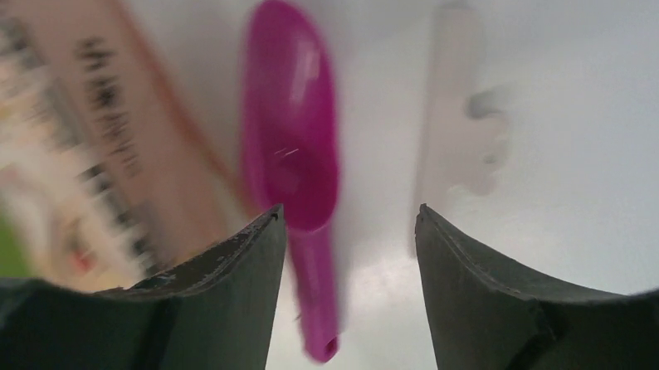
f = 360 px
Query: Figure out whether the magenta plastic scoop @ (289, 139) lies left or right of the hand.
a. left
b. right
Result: a
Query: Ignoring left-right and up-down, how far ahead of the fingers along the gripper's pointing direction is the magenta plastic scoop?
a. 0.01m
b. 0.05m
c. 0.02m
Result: b
